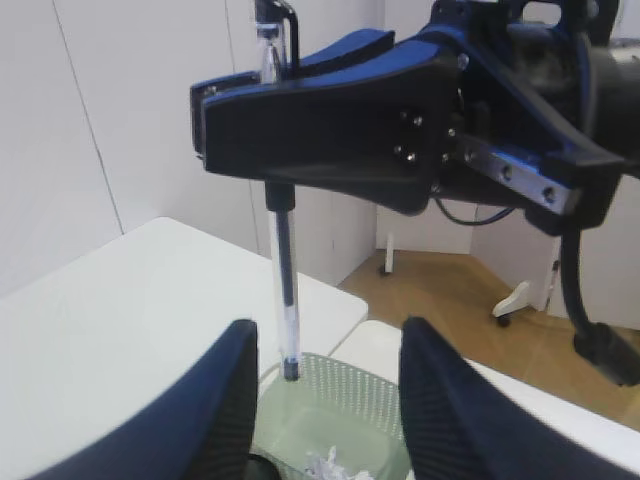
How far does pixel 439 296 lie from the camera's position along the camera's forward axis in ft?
6.753

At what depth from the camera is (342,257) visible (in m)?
2.042

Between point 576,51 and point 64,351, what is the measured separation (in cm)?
87.0

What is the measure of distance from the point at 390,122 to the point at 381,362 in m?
0.673

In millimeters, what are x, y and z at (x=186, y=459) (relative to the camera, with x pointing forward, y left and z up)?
(65, 18, -31)

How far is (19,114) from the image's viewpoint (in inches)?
34.01

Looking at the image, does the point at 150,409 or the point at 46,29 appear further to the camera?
the point at 46,29

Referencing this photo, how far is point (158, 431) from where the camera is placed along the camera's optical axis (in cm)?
7.2

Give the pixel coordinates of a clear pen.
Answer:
[281, 290]

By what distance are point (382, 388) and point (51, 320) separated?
61.6 centimetres

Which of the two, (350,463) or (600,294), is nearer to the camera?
(350,463)

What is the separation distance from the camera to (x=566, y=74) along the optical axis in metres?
0.169

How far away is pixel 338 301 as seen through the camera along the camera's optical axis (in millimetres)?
905

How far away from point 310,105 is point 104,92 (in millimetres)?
961

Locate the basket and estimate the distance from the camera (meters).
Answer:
[349, 395], 0.670 meters

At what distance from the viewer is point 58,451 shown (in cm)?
66.2

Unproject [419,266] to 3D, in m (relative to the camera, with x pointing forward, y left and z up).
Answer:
(2.240, -0.450, -0.194)

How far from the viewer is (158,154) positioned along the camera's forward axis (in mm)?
1129

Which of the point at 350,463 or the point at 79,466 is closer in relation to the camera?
the point at 79,466
